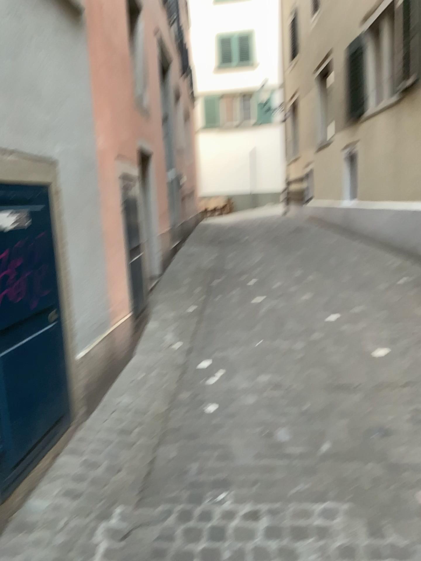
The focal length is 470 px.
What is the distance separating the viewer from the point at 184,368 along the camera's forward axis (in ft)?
11.3

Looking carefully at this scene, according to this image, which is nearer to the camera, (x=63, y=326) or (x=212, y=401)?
(x=63, y=326)

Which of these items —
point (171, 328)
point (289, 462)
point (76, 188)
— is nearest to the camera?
point (289, 462)

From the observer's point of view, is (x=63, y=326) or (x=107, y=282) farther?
(x=107, y=282)

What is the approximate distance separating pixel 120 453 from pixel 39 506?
49 cm

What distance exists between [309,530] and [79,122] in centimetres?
238

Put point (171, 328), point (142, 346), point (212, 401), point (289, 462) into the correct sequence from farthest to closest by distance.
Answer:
1. point (171, 328)
2. point (142, 346)
3. point (212, 401)
4. point (289, 462)

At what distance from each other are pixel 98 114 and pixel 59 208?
886mm

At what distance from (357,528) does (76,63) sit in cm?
272

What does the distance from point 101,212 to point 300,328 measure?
6.64ft

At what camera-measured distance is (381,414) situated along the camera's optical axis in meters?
2.65

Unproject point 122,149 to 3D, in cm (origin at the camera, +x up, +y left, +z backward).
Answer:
(103, 70, -371)

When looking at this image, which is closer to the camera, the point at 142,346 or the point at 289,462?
the point at 289,462

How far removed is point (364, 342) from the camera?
146 inches

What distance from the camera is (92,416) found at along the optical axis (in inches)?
106

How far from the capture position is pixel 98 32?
302cm

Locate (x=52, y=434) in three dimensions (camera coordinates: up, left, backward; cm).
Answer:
(-75, 77, -227)

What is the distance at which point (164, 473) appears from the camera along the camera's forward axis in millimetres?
2264

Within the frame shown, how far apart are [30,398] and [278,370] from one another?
70.0 inches

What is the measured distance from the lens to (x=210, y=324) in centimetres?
438

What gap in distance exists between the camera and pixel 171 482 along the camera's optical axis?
7.21 feet

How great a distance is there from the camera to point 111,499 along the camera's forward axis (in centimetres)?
208

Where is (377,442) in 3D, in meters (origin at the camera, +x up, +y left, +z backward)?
(-0.83, -0.84, -2.39)
